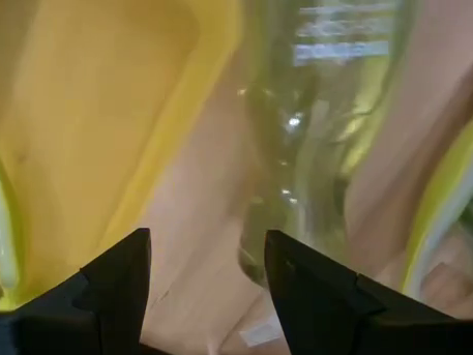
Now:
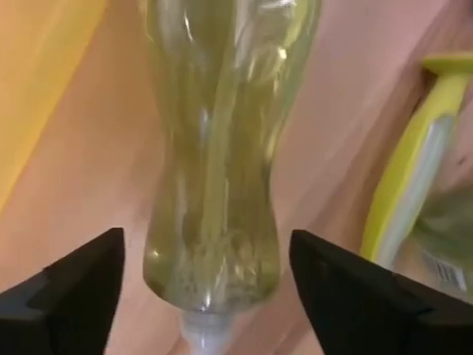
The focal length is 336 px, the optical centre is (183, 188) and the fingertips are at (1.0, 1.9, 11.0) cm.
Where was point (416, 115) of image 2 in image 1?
[472, 122]
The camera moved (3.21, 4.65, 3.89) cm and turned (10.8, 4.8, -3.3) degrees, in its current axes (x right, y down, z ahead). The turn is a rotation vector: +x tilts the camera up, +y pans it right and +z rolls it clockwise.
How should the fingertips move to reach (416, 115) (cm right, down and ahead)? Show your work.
Same point in image 1: (472, 122)
Lens distortion: small
With the camera's turn undone = (472, 122) rotated by (-10.8, -4.8, 3.3) degrees = (424, 203)
Parallax in y = 203 - 115 = 88 px
Pixels from centre = 203 - 188 = 15 px
Depth = (focal length * move down - pixels from centre * move ahead) / parallax = (336 * 4.65 - 15 * 3.89) / 88 = (1562.4 - 58.35) / 88 = 1504.05 / 88 = 17.1 cm
Right of the camera: about 12.1 cm
Down from the camera: about -3.8 cm
Offset = (right, down, depth) - fingertips = (12.1, -3.8, 17.1) - (1.0, 1.9, 11.0) = (11.1, -5.7, 6.1) cm
Between the fingers? no
